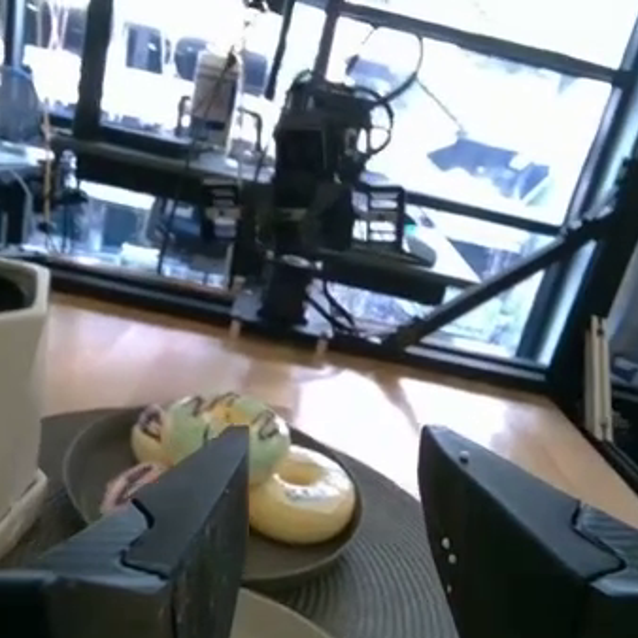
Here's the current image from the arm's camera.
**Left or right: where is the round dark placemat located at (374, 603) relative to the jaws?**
right

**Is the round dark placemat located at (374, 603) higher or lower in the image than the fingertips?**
lower

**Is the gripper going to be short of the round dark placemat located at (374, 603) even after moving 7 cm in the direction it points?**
yes

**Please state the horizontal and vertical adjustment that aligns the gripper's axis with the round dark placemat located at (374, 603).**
right by 4.0 cm, down by 19.8 cm

